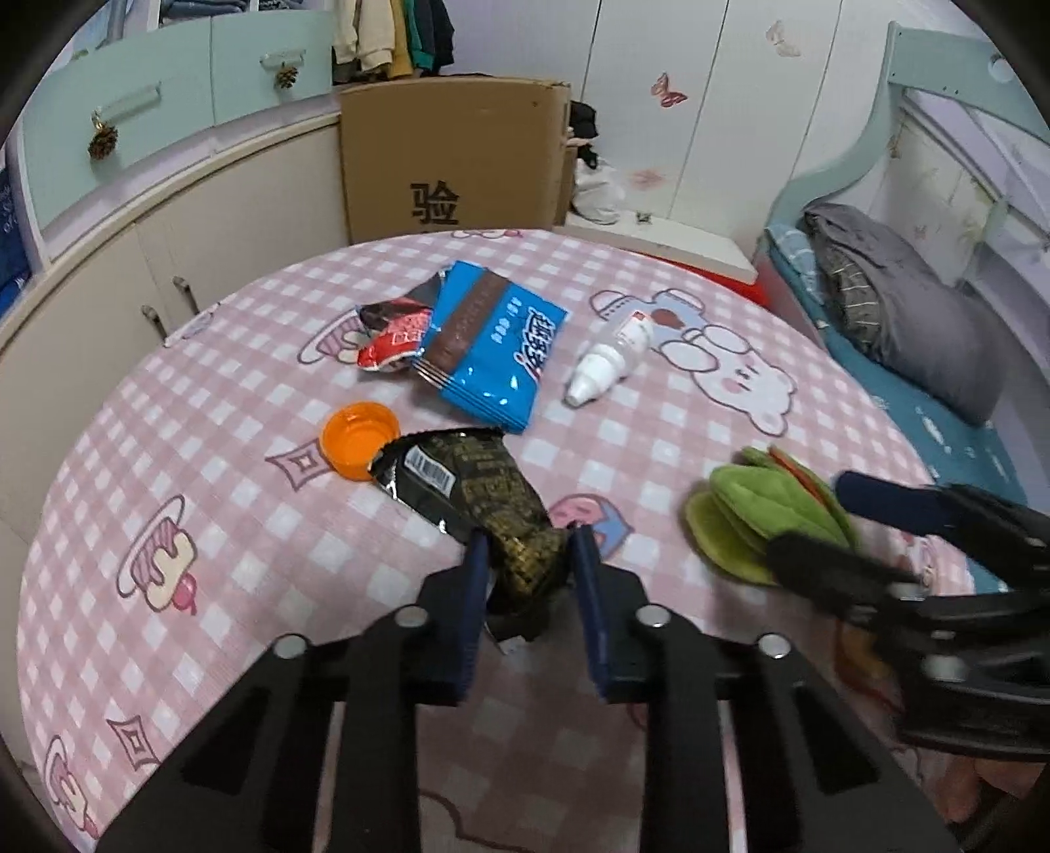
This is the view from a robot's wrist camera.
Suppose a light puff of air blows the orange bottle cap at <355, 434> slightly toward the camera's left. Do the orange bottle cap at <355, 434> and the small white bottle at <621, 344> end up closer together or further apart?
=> Further apart.
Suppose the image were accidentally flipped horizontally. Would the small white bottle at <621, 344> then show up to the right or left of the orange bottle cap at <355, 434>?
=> Left.
